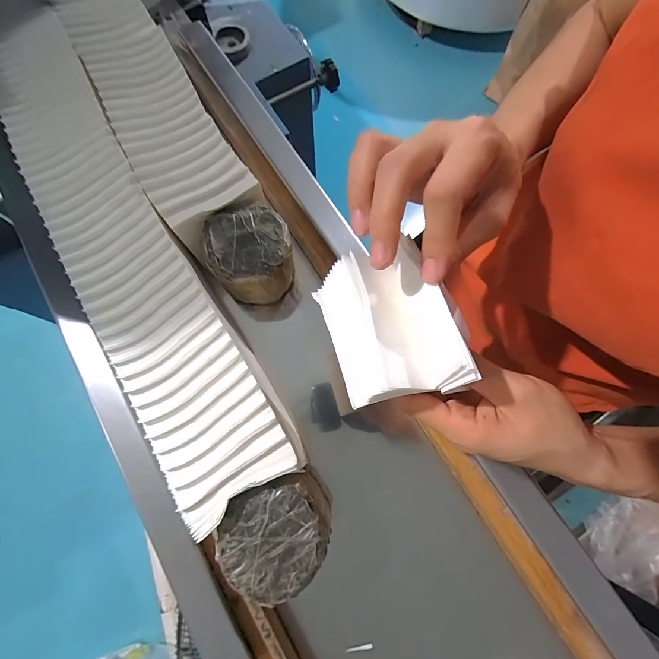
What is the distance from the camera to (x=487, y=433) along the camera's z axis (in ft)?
0.697

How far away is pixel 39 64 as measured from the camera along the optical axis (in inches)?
14.53

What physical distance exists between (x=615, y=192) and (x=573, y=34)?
7.89 inches

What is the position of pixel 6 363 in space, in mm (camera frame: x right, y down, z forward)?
(-1018, 106, 1071)

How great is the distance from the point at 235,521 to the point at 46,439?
1.215 m

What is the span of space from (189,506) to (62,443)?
47.10 inches

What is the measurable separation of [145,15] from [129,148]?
0.187 meters

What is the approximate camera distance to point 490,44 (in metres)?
1.729

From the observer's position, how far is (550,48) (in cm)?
29.3

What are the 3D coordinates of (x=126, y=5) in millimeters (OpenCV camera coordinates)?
(-227, -361, 379)

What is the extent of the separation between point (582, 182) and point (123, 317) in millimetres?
353

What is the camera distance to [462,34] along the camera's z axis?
1.781 metres

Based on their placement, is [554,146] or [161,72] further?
[161,72]

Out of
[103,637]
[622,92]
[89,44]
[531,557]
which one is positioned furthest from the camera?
[103,637]

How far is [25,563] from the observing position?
39.92 inches

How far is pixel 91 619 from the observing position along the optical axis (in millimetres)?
1033

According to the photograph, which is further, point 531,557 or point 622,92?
point 531,557

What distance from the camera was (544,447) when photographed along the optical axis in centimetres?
20.8

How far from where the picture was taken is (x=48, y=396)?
1125 mm

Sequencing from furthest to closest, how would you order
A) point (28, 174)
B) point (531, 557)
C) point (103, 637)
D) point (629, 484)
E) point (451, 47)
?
1. point (451, 47)
2. point (103, 637)
3. point (28, 174)
4. point (531, 557)
5. point (629, 484)

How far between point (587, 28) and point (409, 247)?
267 millimetres

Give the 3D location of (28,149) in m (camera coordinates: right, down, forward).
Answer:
(-0.304, -0.182, 0.343)
